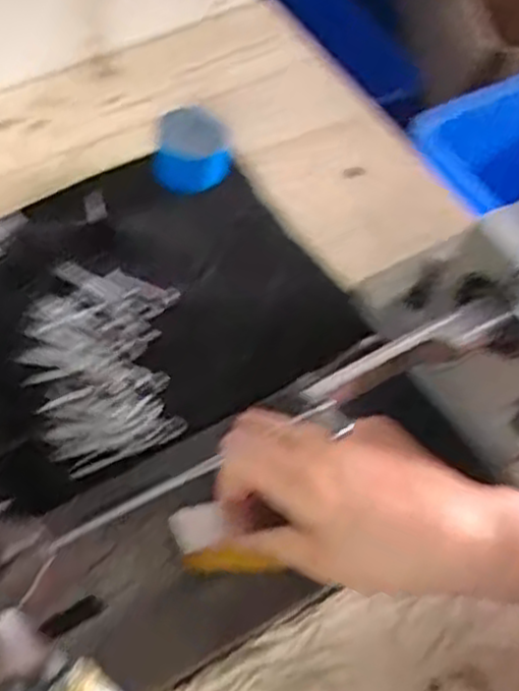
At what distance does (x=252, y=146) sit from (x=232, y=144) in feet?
0.055

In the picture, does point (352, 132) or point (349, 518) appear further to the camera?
point (352, 132)

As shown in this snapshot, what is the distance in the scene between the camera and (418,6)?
1508 mm

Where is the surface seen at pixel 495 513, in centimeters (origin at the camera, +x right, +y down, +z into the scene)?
(10.3, 7.4, 36.4)

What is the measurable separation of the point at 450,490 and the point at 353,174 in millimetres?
295

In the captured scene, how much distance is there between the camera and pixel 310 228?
0.554 metres

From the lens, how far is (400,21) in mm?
1523

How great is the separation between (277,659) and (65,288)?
0.237 meters

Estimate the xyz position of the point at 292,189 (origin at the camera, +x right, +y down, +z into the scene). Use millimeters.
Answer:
(23, -112, 572)

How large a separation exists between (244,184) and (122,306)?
5.56 inches

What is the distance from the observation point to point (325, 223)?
1.840ft

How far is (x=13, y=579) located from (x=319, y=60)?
0.511m

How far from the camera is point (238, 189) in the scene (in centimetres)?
56.0

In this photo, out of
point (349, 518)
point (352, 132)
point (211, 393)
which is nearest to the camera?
point (349, 518)

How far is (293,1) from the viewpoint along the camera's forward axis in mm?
1464

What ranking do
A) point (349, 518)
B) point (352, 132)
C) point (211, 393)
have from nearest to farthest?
point (349, 518) < point (211, 393) < point (352, 132)

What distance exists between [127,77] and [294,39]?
0.147 metres

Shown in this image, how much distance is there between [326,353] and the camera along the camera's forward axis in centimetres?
50.7

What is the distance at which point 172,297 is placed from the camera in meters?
0.499

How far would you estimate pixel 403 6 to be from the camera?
1502 mm

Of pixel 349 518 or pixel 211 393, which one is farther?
pixel 211 393

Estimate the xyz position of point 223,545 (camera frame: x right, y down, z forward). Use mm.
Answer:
(-18, 94, 375)
